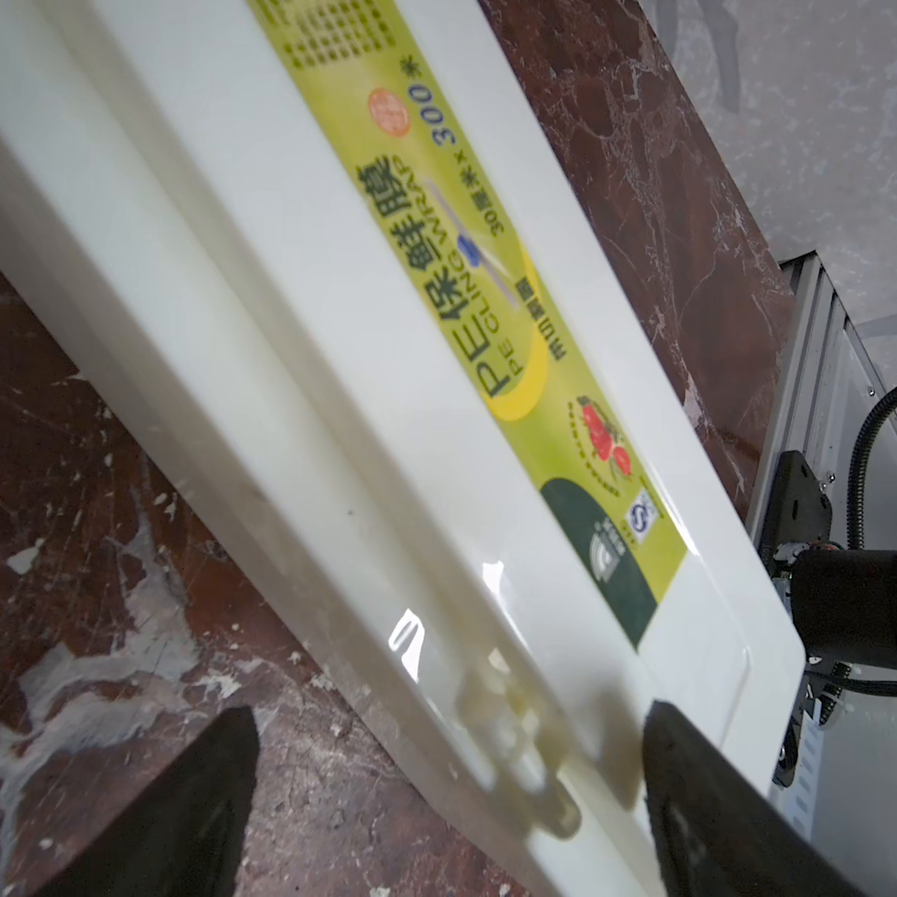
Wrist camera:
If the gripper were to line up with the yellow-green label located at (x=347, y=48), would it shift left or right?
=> For the yellow-green label located at (x=347, y=48), it's left.
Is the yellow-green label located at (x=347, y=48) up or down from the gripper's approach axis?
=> Go up.
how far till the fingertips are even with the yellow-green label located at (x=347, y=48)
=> 1.7 inches.
